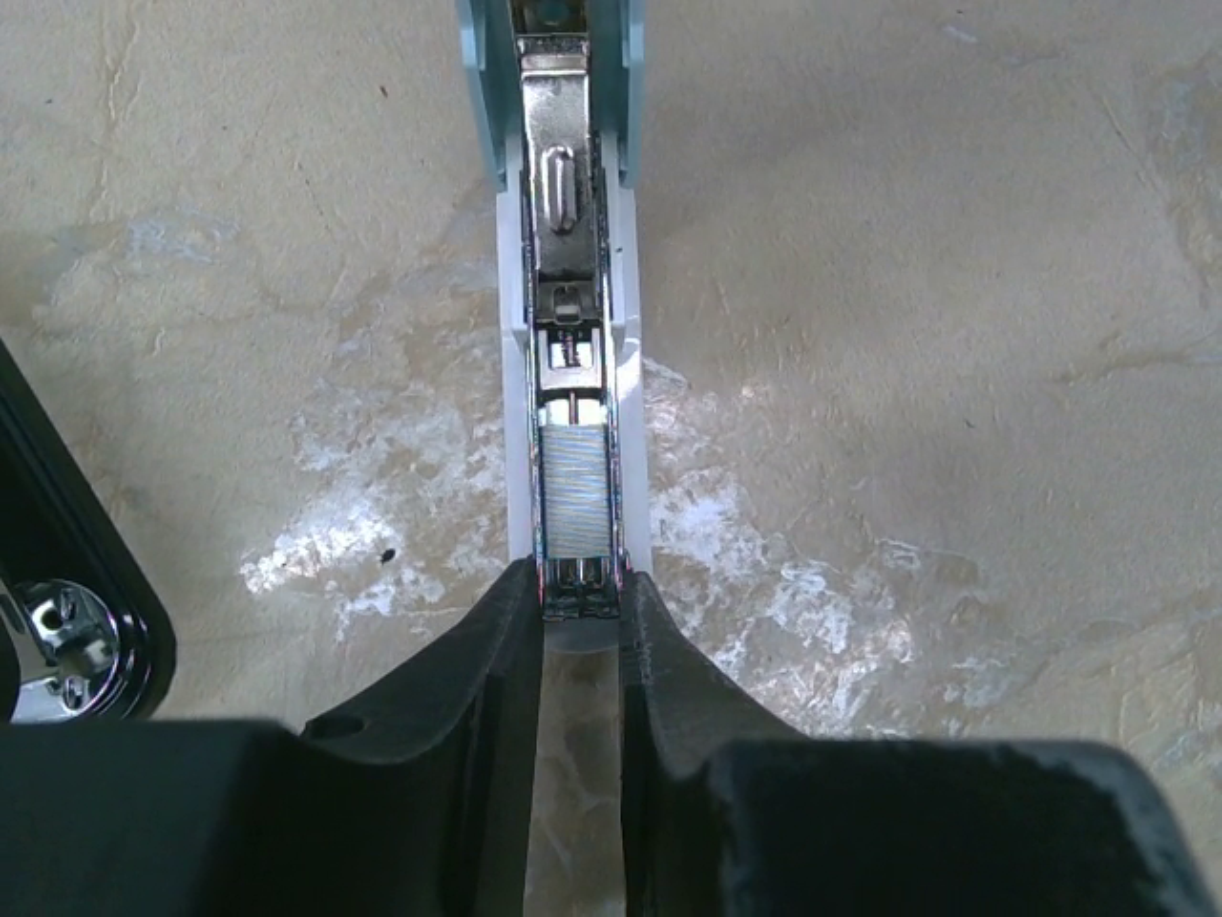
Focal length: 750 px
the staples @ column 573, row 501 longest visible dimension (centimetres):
2.5
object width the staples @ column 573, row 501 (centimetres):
1.2
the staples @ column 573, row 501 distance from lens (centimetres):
14.0
